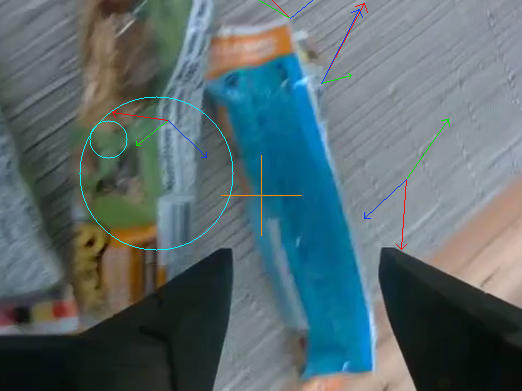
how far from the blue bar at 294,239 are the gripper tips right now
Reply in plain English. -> 0.017 meters, roughly.
